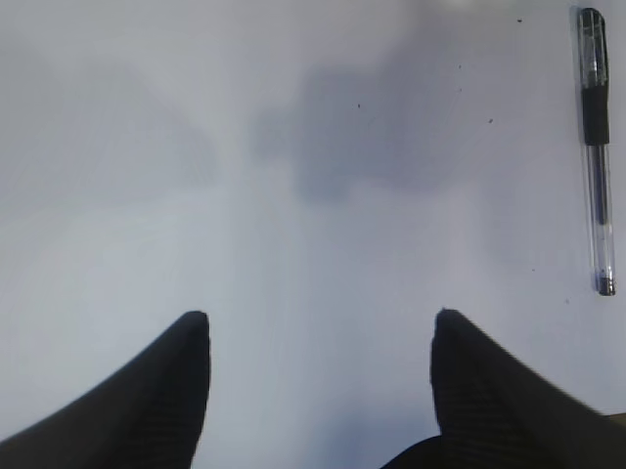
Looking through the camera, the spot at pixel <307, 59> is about 0.232 m away.
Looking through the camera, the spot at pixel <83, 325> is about 0.233 m away.
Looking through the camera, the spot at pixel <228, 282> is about 0.240 m away.
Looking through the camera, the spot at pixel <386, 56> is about 0.237 m away.
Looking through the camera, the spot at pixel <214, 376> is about 0.245 m away.
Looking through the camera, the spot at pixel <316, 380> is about 0.253 m away.
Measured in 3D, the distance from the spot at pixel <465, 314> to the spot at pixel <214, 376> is 0.136 m.
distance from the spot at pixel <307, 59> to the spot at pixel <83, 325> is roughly 0.167 m
